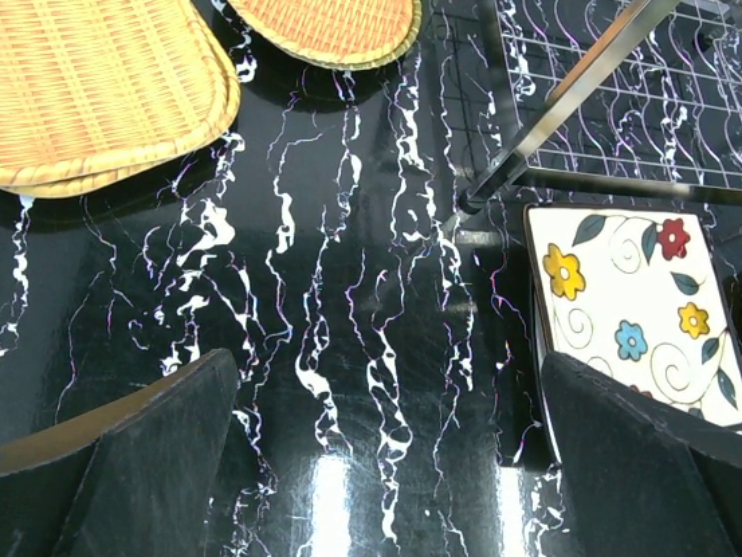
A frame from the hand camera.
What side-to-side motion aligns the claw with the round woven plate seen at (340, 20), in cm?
5.5 centimeters to the left
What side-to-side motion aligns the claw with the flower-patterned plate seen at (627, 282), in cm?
20.2 centimeters to the right
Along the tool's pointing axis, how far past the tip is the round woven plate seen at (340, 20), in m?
0.410 meters
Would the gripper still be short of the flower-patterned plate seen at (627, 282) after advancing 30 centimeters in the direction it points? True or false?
false
